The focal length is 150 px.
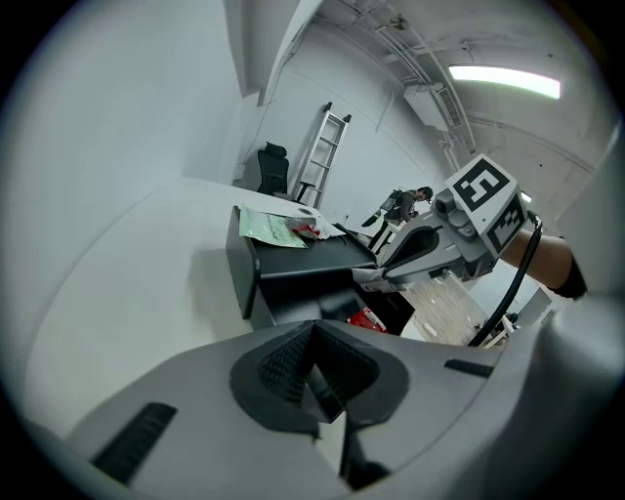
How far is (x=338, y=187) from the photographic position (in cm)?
255.9

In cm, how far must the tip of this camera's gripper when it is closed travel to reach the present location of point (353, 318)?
12.7

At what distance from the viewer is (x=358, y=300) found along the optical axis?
10.07 inches

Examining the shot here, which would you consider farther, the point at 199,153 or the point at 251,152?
the point at 251,152

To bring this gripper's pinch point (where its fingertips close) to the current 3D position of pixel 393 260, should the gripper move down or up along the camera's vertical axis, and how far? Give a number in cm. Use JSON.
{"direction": "up", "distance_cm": 3.6}

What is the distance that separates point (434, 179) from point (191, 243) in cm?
507.7

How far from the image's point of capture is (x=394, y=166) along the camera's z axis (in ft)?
8.680

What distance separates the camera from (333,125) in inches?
73.62

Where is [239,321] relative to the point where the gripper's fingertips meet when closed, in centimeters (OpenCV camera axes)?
(-9.5, 3.4, 4.4)

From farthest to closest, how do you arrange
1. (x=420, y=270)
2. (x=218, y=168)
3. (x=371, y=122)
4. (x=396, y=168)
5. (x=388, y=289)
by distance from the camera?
(x=396, y=168)
(x=371, y=122)
(x=218, y=168)
(x=388, y=289)
(x=420, y=270)

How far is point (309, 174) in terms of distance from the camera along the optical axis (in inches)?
87.83

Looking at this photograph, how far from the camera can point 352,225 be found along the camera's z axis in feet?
10.639

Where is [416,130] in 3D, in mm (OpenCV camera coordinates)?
(2217, -2532, 2258)

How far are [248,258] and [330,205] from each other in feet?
9.071

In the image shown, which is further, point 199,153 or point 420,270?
point 199,153

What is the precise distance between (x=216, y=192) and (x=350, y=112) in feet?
8.452

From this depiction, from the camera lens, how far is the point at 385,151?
2400 mm

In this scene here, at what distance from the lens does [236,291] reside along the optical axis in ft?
0.577

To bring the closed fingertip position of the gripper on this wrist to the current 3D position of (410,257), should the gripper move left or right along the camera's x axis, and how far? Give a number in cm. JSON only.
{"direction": "right", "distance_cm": 11.8}

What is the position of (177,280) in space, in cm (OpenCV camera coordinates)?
(-17.8, 4.3, 15.1)

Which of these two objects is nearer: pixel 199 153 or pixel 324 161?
pixel 199 153

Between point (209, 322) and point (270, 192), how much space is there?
76.06 inches

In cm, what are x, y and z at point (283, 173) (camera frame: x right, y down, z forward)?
(-42.4, -108.4, 197.4)

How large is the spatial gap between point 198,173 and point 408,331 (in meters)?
1.034

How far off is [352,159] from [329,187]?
25.54 inches

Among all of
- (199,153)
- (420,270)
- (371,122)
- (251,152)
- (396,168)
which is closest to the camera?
(420,270)

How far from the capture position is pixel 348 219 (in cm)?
310.0
